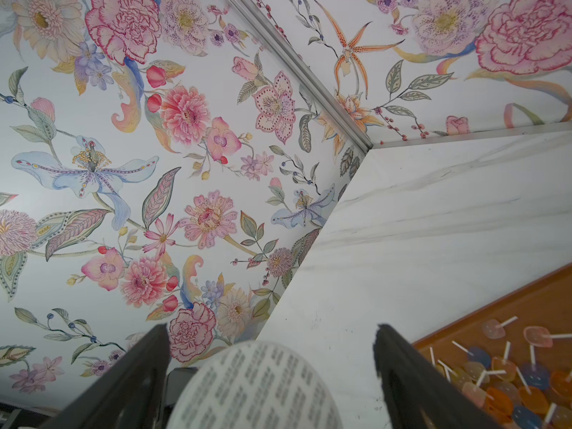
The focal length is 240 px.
Q: Tell me how much more distant the point at 68,347 is than the point at 23,134. Measure in centimetres.
A: 9.1
Q: Tell me how far it is between the point at 143,231 and the point at 100,207. Measure in centimetres.
A: 10.7
Q: From where this photo was taken, how far away is the point at 245,262? Measure in centimetres.
A: 72.1
